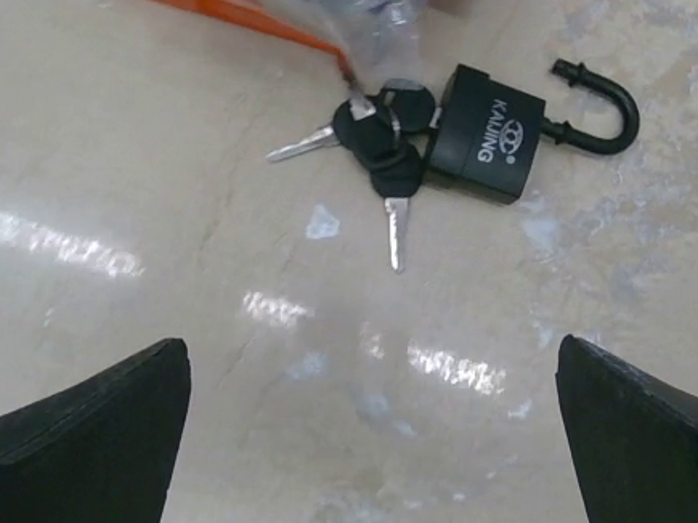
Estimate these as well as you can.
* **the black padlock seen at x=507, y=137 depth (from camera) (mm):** 294
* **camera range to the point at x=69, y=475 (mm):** 93
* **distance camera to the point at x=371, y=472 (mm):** 302
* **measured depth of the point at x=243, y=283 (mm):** 309
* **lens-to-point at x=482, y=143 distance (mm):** 292
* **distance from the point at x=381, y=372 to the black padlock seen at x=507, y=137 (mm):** 128
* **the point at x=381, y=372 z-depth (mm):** 307
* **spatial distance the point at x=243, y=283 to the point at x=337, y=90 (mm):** 108
